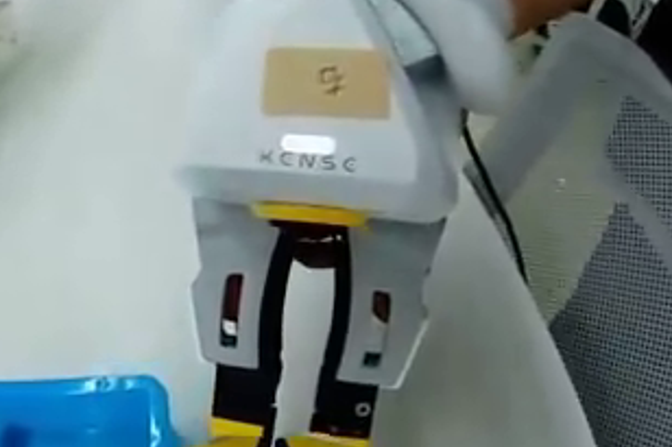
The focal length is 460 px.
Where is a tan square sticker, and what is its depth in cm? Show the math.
Location: (310, 83)
Edge pixels: (265, 80), (387, 84)
Size in pixels = √((387 - 265)² + (84 - 80)²) = 122 px
True size ≈ 2.4 cm
Depth = focal length · true size / size in pixels = 460 · 2.4 / 122 = 9.0 cm
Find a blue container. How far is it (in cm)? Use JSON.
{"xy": [20, 445], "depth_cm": 21.1}
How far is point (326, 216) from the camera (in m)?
0.099
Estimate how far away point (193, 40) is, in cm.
53.8
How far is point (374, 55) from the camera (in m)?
0.087
